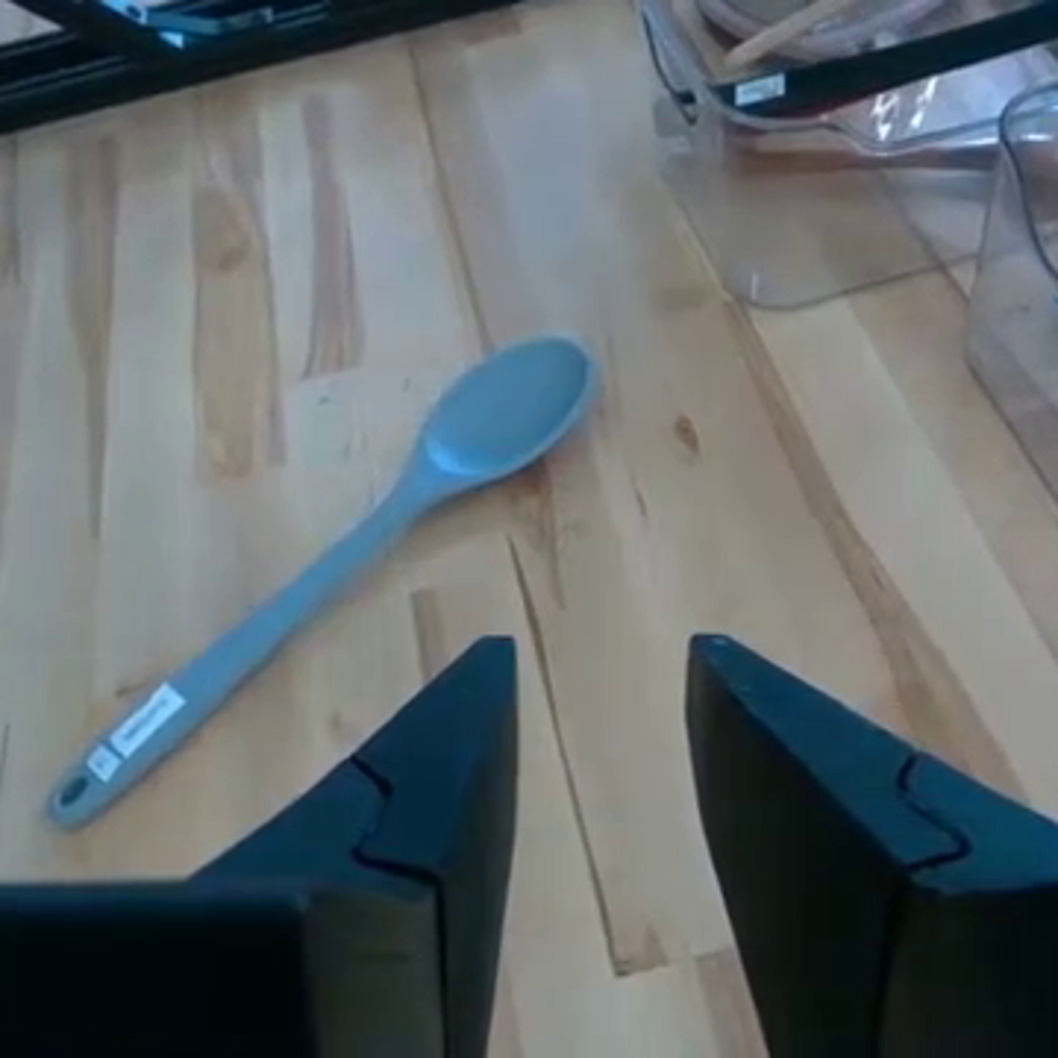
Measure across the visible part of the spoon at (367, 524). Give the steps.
True size ≈ 26.9 cm
Endpoints: (65, 770), (583, 349)
Size in the image = √((583 - 65)² + (770 - 349)²) = 668 px
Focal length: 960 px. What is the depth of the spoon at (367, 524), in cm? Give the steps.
Distance = focal length · true size / size in the image = 960 · 26.9 / 668 = 38.7 cm
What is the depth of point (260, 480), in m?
0.425
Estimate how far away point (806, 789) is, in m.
0.074
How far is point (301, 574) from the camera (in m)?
0.389
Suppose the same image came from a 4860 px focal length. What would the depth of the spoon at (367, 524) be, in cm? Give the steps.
Distance = focal length · true size / size in the image = 4860 · 26.9 / 668 = 195.7 cm
